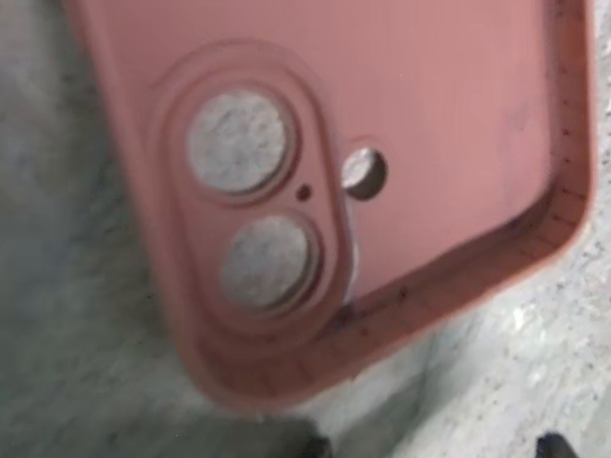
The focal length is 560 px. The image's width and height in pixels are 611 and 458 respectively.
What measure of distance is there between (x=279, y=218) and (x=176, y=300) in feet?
0.056

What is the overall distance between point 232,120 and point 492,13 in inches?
1.81

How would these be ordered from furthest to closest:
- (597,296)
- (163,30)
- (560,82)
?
(597,296) → (560,82) → (163,30)

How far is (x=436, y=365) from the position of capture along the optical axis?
10.7 cm

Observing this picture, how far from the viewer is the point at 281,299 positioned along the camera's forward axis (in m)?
0.091

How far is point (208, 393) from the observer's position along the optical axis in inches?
3.21

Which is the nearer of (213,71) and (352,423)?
(213,71)

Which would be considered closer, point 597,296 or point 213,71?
point 213,71

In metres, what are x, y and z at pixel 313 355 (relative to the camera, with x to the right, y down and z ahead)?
(0.002, 0.017, 0.089)

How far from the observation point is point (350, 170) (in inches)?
3.46

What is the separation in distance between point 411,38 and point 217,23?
2.9 cm

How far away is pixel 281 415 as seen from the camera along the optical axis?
98 mm

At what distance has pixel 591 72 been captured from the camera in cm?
9.0

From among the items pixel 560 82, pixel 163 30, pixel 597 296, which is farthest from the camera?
pixel 597 296

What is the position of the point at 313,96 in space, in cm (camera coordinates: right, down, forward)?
(0.1, -1.8, 8.2)

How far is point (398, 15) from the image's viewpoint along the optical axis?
0.269 ft

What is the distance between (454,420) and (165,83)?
8.0 centimetres

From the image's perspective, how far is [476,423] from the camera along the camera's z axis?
11.5 cm

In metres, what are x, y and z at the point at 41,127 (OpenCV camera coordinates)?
(-0.030, -0.012, 0.073)

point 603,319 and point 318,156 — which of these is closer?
point 318,156

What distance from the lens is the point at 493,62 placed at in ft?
0.295
